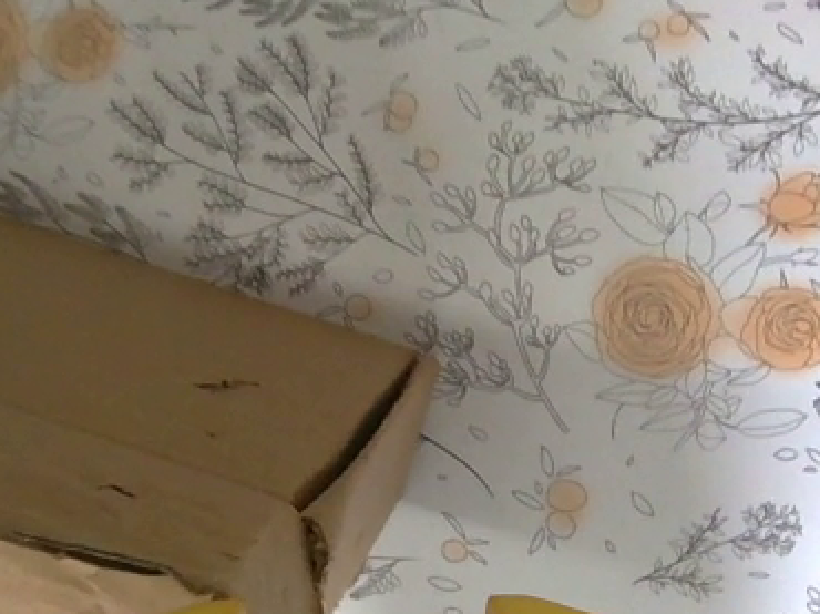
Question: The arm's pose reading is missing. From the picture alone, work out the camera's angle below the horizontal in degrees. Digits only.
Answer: 81

